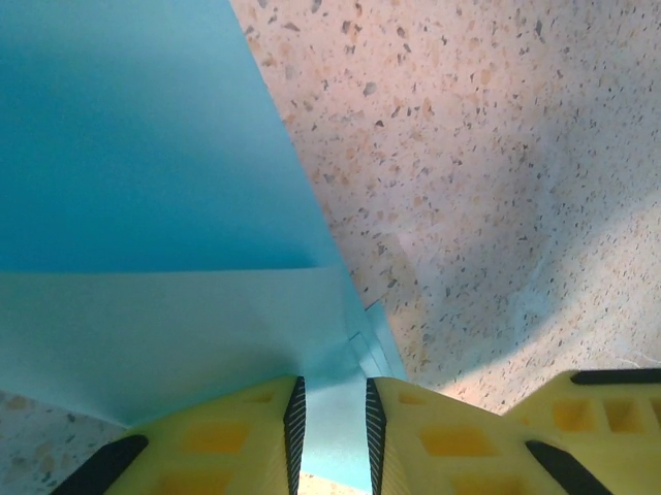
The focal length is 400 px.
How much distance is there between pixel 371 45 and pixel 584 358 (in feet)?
0.71

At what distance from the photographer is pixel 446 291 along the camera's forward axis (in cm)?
12.7

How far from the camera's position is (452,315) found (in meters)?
0.13

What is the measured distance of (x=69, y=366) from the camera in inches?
2.58

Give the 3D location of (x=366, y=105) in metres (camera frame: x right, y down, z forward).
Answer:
(0.008, -0.031, 0.089)

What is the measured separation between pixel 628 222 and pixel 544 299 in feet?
0.26

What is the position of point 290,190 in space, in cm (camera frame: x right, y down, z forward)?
(-0.8, -1.1, 8.1)

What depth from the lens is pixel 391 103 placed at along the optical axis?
0.09 meters

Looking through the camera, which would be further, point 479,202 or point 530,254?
point 530,254

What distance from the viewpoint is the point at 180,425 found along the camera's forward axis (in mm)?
66

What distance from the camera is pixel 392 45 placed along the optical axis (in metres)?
0.09

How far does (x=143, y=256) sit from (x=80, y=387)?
0.03 m

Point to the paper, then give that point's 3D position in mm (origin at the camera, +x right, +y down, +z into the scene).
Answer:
(156, 207), at (-29, -7, 67)

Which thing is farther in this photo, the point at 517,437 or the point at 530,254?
the point at 530,254

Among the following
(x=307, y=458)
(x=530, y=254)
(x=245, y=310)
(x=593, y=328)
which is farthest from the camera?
(x=593, y=328)

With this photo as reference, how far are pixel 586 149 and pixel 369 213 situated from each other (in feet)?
0.37

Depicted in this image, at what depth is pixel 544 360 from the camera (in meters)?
0.19

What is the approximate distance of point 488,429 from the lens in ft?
0.21
